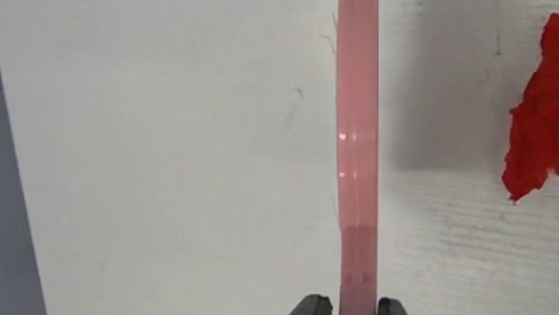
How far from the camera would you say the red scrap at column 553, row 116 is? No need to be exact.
About 257 millimeters
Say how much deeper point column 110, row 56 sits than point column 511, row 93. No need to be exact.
About 100 millimeters
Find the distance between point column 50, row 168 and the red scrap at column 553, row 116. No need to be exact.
About 296 millimeters
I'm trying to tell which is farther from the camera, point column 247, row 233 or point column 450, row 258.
Point column 247, row 233
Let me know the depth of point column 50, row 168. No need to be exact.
About 417 millimeters
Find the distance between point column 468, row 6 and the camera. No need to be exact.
About 276 millimeters
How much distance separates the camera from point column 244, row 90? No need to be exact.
About 339 millimeters
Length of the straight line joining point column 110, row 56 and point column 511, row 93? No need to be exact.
About 215 millimeters
